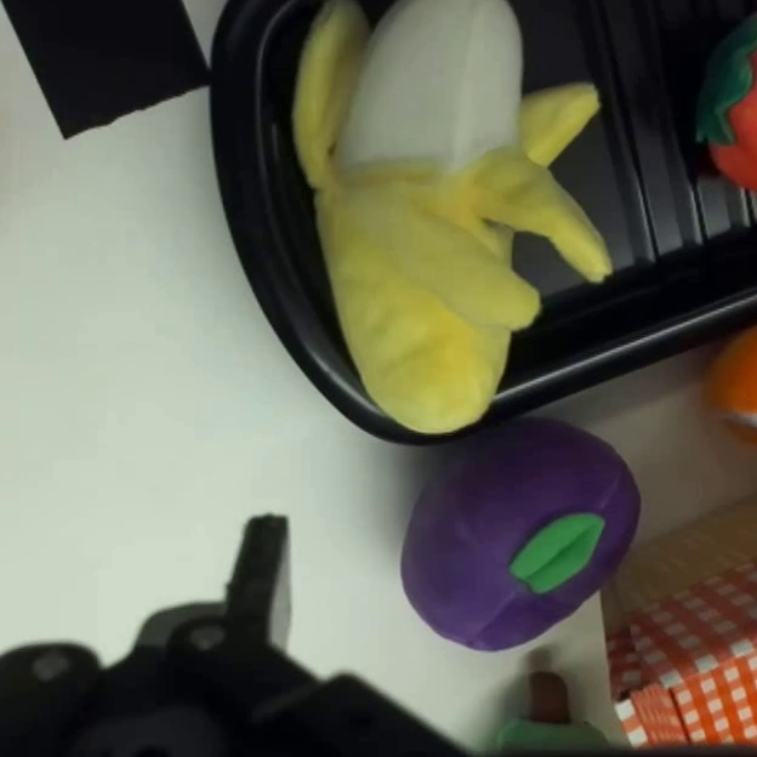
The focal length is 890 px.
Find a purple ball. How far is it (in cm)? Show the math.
Position in the image: (540, 477)
Opposite edges: (419, 615), (613, 451)
Apparent span = sqrt((613 - 419)^2 + (615 - 451)^2) = 254 px
Real span ≈ 8.2 cm
Distance = focal length * real span / apparent span = 890 * 8.2 / 254 = 28.7 cm
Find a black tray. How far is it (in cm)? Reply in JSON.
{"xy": [729, 256], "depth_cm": 30.7}
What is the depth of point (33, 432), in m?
0.307
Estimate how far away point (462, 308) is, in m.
0.232
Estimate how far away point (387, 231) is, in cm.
23.8
